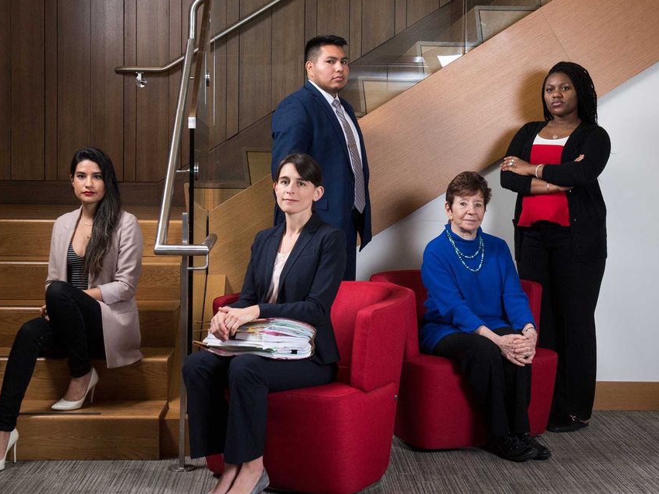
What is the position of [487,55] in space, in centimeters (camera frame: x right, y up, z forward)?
(77, 93, 398)

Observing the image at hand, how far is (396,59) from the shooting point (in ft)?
13.1

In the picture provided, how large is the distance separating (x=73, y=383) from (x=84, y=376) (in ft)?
0.16

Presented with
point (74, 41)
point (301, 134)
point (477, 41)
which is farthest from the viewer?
point (74, 41)

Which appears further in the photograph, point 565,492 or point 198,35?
point 198,35

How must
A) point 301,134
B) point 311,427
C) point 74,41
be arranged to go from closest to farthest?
1. point 311,427
2. point 301,134
3. point 74,41

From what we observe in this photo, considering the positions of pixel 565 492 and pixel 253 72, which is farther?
pixel 253 72

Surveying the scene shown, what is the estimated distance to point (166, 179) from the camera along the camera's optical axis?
10.4 ft

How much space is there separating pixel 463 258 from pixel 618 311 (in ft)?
3.44

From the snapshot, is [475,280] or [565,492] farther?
[475,280]

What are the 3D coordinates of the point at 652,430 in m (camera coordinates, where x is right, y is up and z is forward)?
(1.45, -0.83, 3.70)

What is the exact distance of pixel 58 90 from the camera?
600cm

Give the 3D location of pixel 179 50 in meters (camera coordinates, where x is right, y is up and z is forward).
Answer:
(-1.11, 1.46, 6.04)

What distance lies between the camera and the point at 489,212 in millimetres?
4074

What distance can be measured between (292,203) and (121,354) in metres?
1.05

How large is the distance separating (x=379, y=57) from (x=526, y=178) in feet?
3.06

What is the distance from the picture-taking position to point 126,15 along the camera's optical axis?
6.03m

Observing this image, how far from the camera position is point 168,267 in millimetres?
4126

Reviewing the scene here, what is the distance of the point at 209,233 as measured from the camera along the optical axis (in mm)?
3718

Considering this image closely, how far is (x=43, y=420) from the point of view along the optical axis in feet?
10.5

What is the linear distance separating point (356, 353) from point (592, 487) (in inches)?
39.3

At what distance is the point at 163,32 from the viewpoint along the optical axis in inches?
238

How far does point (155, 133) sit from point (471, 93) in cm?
292
